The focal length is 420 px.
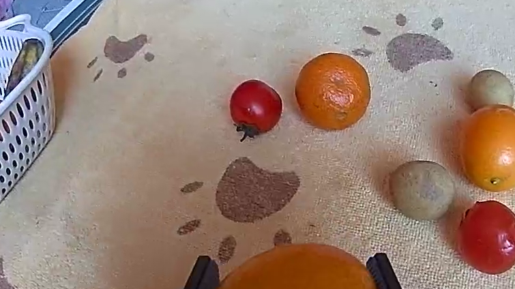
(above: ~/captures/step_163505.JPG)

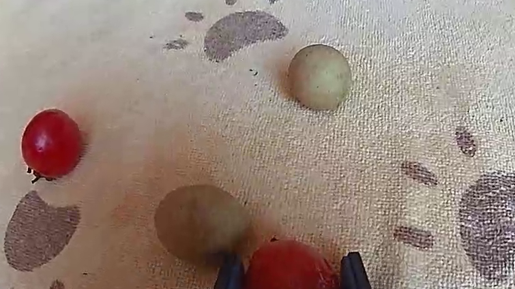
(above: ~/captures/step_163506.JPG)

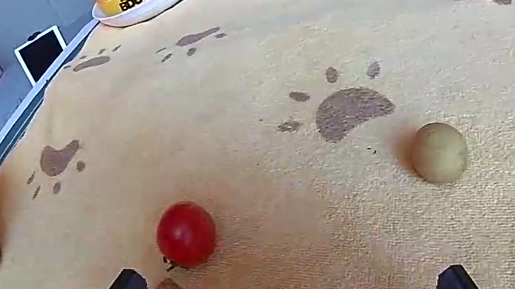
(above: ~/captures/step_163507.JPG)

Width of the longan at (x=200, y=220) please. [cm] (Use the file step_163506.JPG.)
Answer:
3 centimeters or so.
